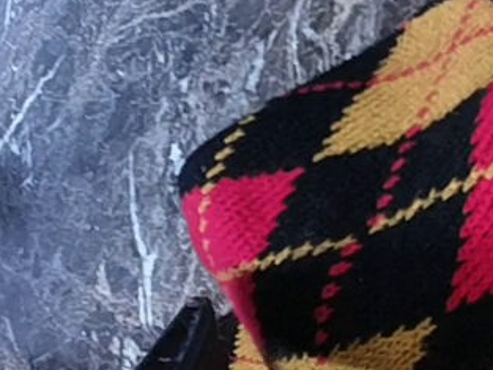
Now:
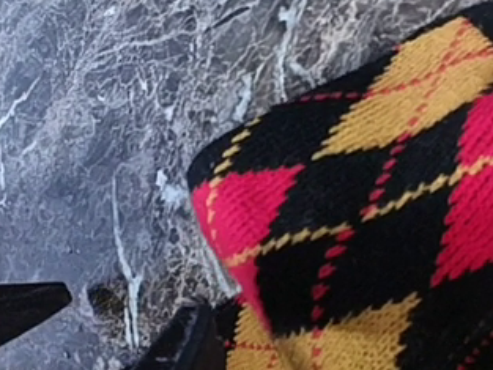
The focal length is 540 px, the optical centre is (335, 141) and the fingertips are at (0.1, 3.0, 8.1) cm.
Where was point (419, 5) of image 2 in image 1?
out of view
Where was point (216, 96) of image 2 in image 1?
[230, 66]
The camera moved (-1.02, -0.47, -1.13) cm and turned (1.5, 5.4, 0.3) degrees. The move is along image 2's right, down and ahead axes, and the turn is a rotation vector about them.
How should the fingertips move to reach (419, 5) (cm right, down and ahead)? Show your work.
Same point in image 1: out of view, so can't triangulate
Depth by eye ≈ 14.5 cm
Right of the camera ≈ 2.3 cm
Down from the camera ≈ -3.8 cm
From the fingertips = (right, down, depth) − fingertips = (2.3, -3.8, 14.5) − (0.1, 3.0, 8.1) = (2.2, -6.8, 6.4) cm
Between the fingers? no
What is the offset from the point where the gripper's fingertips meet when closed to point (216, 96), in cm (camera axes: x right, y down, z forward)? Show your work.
Same point in image 1: (230, 66)
Lens distortion: small
With the camera's turn undone = (230, 66) rotated by (-1.5, -5.4, -0.3) degrees = (176, 79)
Disparity in x = 176 − 216 = -40 px
Pixels from centre = 176 − 335 = -159 px
Depth = (focal length × move right − pixels from centre × move ahead) / disparity = (540 × (-1.02) − (-159) × (-1.13)) / (-40) = (-550.8 − 179.67) / (-40) = -730.47 / (-40) = 18.3 cm
Right of the camera = (x − centre x) × depth / focal length = (216 − 335) × 18.3 / 540 = -4.0 cm
Down from the camera = (y − centre y) × depth / focal length = (96 − 141) × 18.3 / 540 = -1.5 cm
From the fingertips = (right, down, depth) − fingertips = (-4.0, -1.5, 18.3) − (0.1, 3.0, 8.1) = (-4.1, -4.5, 10.2) cm
Between the fingers? no
